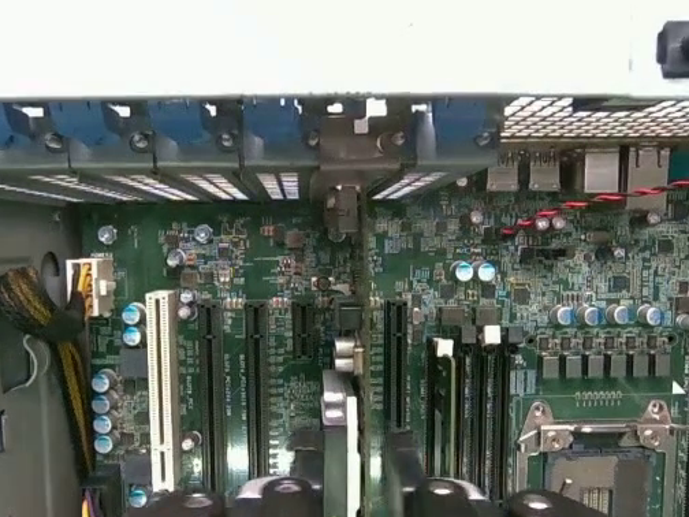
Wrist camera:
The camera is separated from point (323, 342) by 0.240 meters.
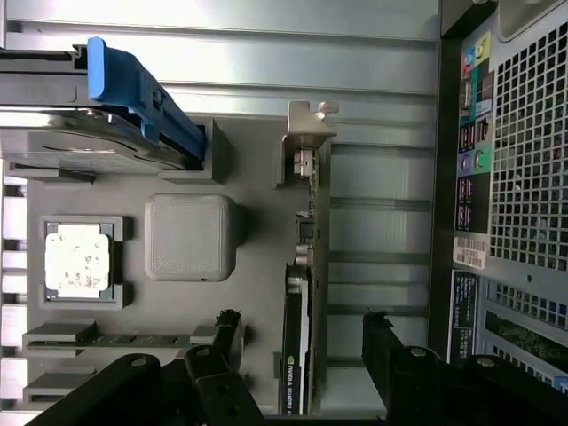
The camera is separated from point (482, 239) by 0.211 meters.
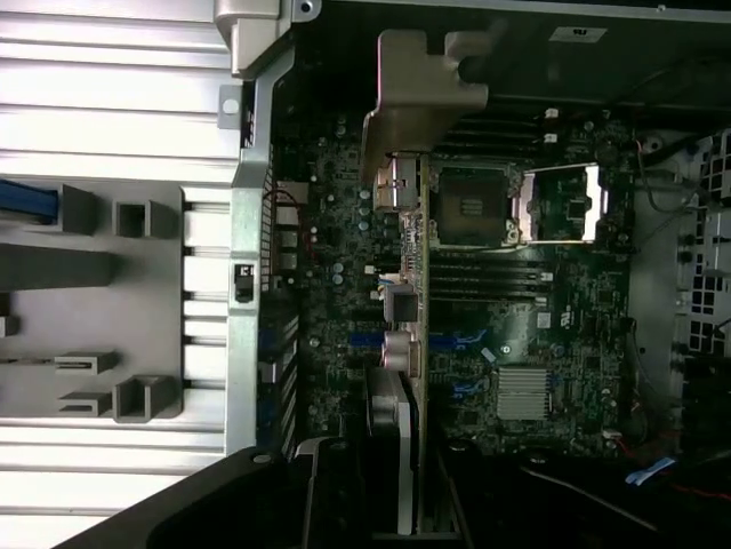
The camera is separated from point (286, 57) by 0.247 meters.
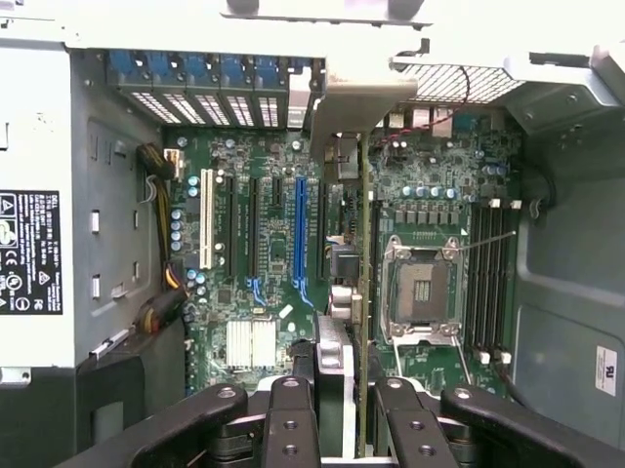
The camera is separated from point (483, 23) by 0.369 meters.
